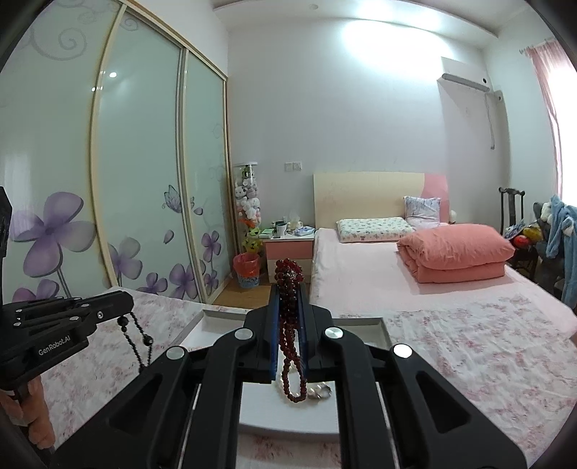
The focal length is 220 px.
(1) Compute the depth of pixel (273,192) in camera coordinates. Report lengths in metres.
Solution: 2.270 m
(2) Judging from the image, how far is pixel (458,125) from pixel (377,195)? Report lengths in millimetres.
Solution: 1414 mm
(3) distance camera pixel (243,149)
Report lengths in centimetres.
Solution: 220.4 cm
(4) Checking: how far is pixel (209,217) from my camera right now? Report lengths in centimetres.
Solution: 187.1 cm
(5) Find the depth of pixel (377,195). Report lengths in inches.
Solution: 80.6 in
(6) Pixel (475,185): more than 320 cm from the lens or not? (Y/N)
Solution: N
